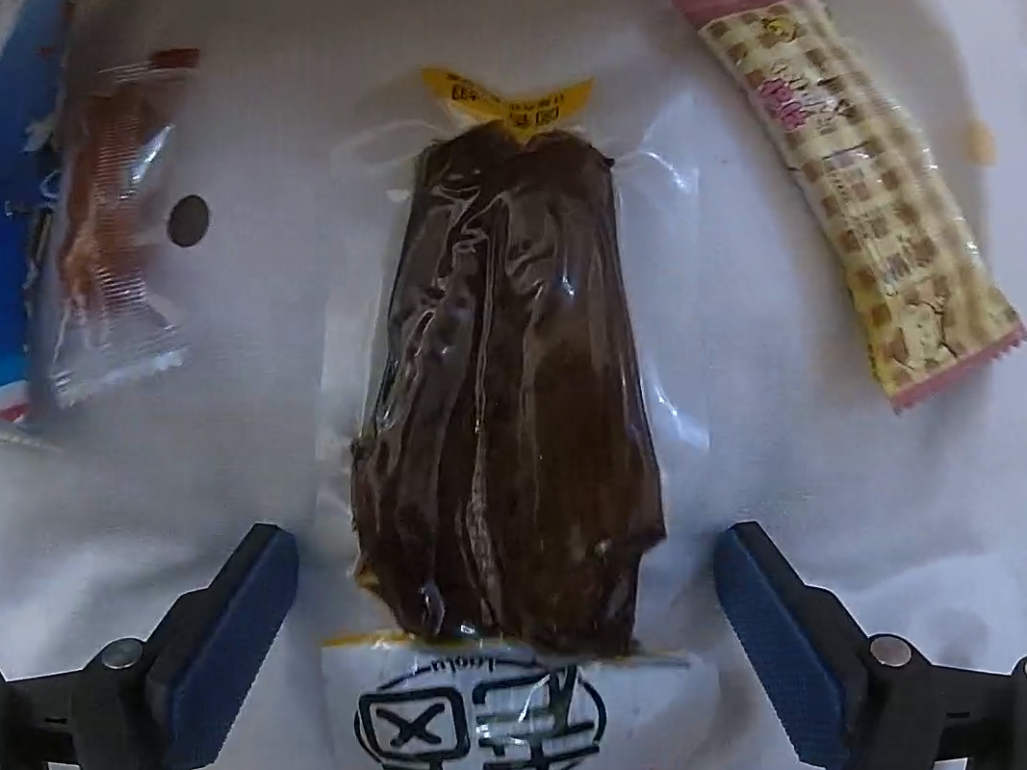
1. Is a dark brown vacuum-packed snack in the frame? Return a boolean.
True
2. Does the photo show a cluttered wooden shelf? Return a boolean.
False
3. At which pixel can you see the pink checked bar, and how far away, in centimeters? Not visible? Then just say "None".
[853, 178], 9 cm
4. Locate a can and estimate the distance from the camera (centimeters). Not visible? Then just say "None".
None
